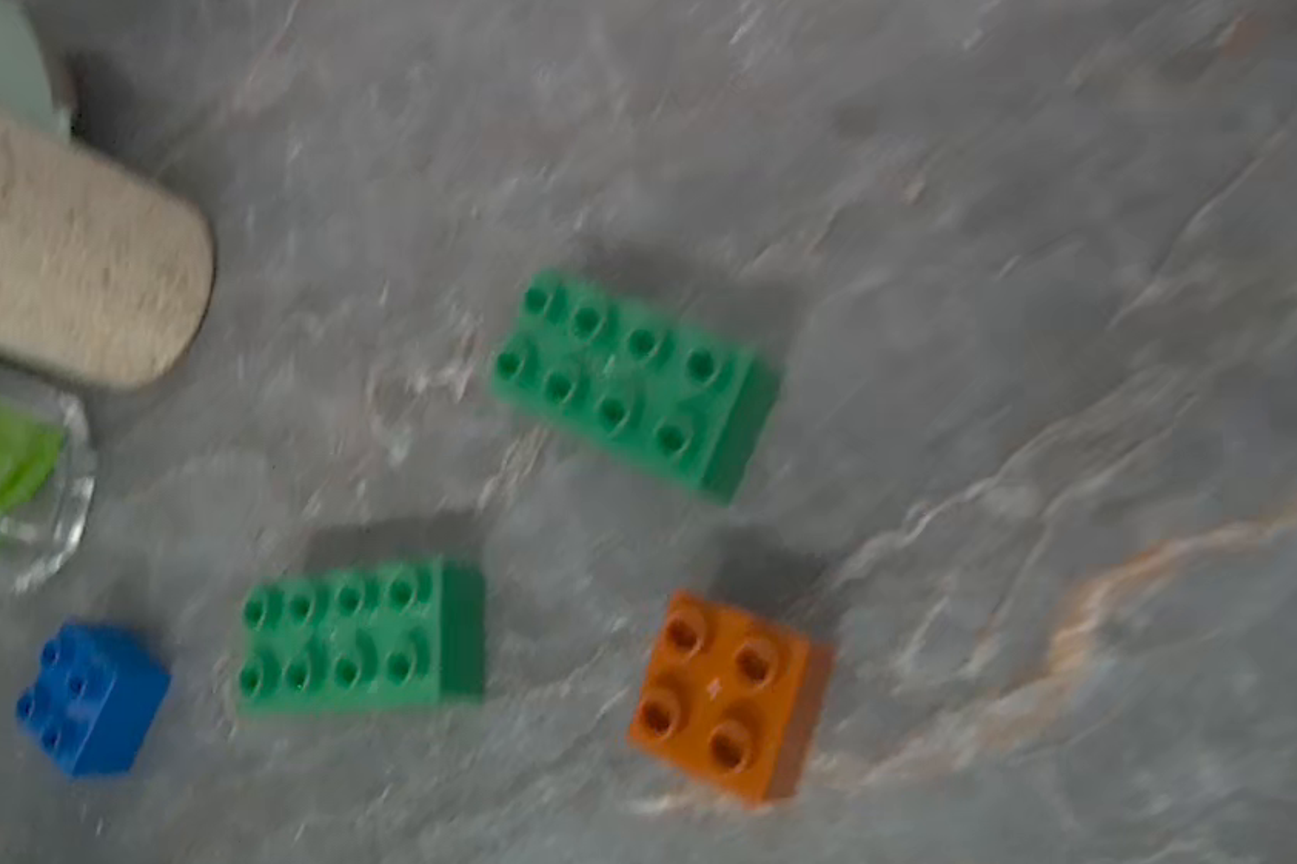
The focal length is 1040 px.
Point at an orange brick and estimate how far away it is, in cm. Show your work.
Position in the image: (727, 707)
Opposite edges: (646, 673), (812, 730)
Span in pixels = √((812 - 646)² + (730 - 673)²) = 176 px
Real span ≈ 3.5 cm
Distance = focal length · real span / span in pixels = 1040 · 3.5 / 176 = 20.7 cm
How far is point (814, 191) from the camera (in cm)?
24.7
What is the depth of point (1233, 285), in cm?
20.0
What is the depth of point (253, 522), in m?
0.309
